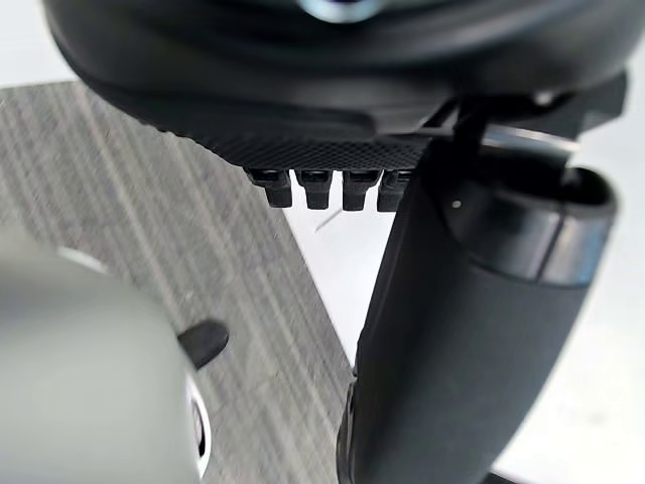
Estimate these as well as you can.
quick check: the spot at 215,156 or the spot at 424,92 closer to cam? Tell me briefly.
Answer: Closer: the spot at 424,92
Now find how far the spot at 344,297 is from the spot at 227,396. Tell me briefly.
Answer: Straight line: 0.275 meters.
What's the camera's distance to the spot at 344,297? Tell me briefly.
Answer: The spot at 344,297 sits about 0.576 meters away.
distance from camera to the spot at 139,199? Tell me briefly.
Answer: I'd say 0.546 meters.
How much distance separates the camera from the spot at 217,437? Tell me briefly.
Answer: The camera is 0.522 meters from the spot at 217,437.
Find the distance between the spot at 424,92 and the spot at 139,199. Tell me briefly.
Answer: About 0.628 meters.
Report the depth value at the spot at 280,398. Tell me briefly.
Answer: The depth is 0.582 meters.
